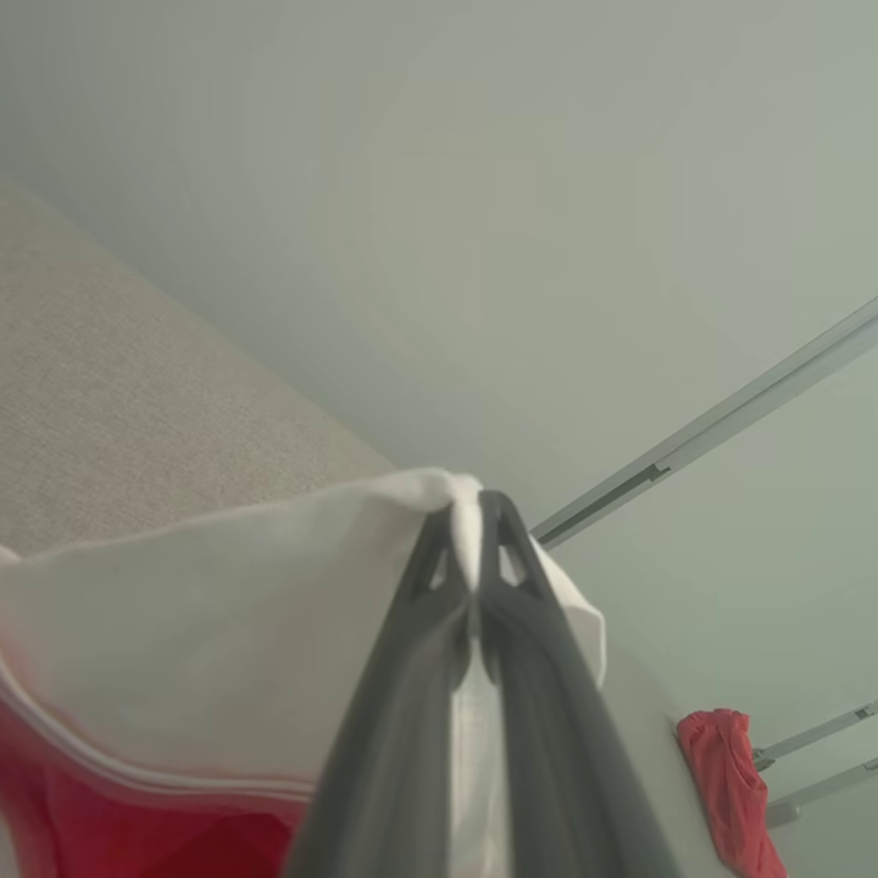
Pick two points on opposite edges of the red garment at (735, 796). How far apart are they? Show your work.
True span ≈ 6.0 cm
Opposite edges: (705, 804), (767, 788)
Span in the image = √((767 - 705)² + (804 - 788)²) = 64 px
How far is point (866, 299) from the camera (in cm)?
76.0
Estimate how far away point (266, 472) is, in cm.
35.2
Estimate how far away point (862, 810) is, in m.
1.274
